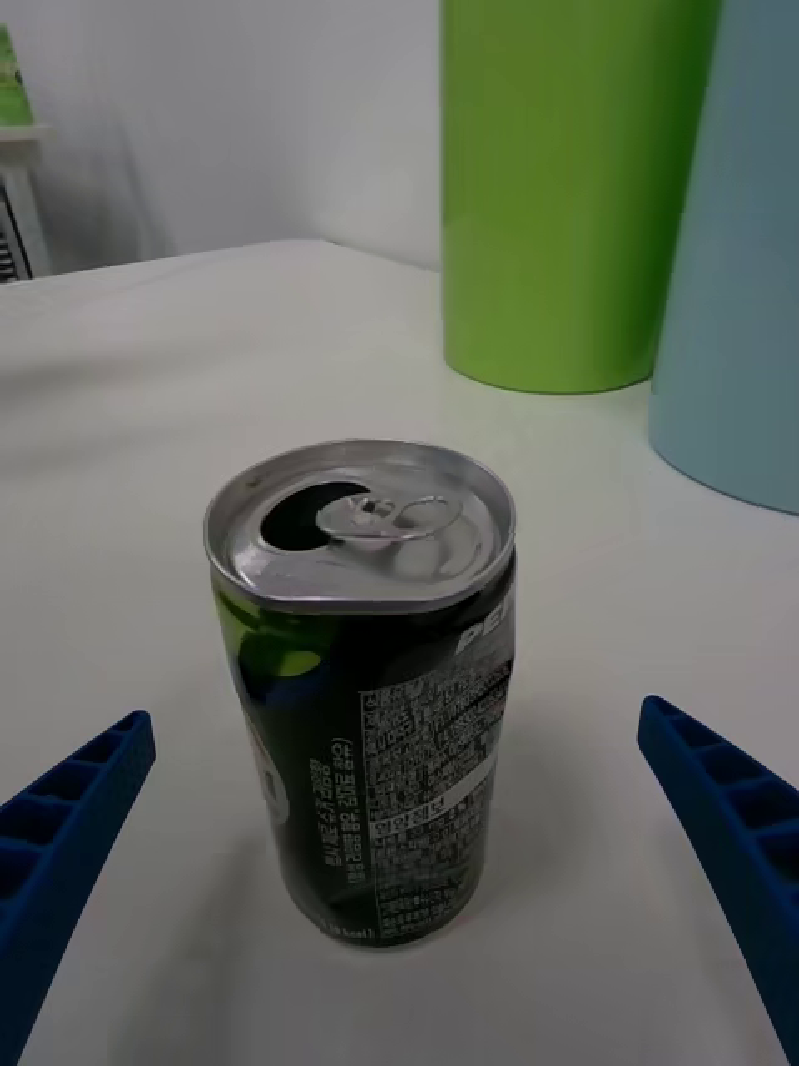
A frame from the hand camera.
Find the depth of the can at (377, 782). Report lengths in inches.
It's about 4.3 in away.
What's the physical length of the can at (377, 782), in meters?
Approximately 0.111 m.
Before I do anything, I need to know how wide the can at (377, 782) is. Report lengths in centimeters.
I'd say 5.0 cm.
